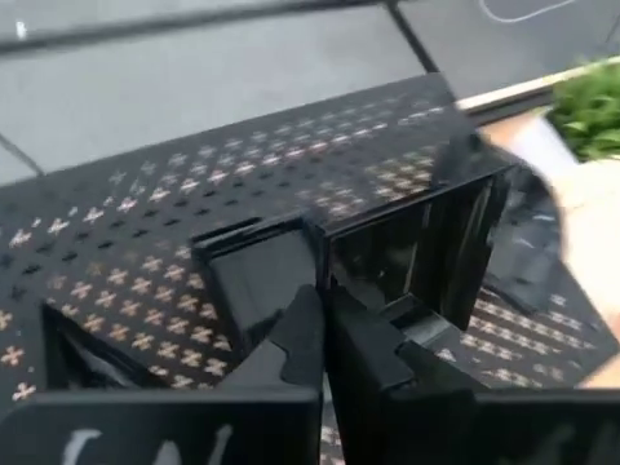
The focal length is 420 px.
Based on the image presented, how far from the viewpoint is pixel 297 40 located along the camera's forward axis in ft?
5.213

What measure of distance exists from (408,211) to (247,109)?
54.15 inches

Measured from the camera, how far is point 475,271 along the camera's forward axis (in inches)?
5.38

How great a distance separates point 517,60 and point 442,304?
2189 mm

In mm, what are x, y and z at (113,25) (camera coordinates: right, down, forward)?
(-656, -690, 1353)

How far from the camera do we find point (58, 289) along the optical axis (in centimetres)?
17.7

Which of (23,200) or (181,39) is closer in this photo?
(23,200)

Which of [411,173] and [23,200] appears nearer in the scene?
[23,200]

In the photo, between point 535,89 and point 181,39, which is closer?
point 535,89

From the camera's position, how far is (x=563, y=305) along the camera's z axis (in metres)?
0.255

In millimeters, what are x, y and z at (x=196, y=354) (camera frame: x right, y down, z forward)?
(-51, 55, 186)

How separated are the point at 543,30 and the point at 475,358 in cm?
239.2

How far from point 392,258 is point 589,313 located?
20.1 cm

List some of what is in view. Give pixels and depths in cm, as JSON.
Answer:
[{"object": "square glossy black plate", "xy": [420, 252], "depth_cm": 12.8}]

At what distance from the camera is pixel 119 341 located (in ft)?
0.582

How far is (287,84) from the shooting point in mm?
1499

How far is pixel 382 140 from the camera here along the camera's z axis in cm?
26.5

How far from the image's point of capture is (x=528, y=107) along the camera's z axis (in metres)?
0.506
